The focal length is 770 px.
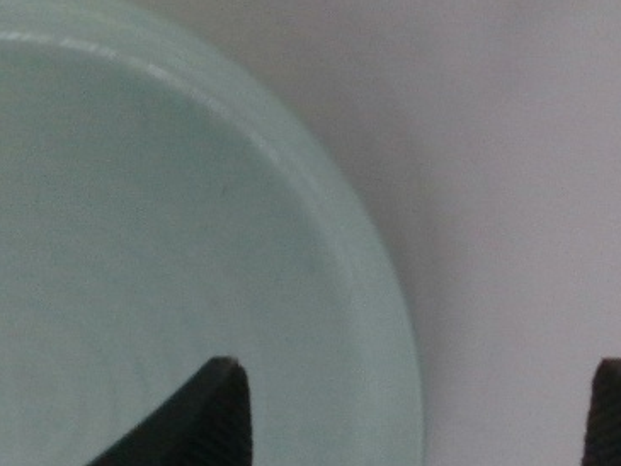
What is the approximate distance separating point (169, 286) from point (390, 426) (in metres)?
0.060

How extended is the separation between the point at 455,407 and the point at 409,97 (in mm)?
73

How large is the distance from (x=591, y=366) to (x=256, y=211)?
86mm

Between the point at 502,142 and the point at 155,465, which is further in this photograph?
the point at 502,142

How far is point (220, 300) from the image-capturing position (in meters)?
0.176

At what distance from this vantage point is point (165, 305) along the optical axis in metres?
0.177

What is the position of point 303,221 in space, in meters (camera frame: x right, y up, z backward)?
(-0.002, 0.003, -0.174)

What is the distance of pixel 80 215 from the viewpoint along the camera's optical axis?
17.5 cm

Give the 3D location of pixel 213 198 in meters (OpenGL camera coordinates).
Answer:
(-0.022, 0.008, -0.174)

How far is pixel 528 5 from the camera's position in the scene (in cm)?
16.7

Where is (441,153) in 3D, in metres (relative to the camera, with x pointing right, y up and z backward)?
(0.030, 0.018, -0.172)

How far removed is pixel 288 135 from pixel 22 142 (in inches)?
2.29

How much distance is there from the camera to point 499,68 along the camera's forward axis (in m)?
0.169

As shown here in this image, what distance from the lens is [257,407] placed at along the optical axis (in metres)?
0.180

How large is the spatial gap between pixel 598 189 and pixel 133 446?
4.83 inches

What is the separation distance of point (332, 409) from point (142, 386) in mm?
44

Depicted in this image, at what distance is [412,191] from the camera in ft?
0.567

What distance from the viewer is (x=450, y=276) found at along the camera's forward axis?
0.577 feet

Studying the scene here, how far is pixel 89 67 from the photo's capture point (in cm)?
17.2

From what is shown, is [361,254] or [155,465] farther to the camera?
[361,254]
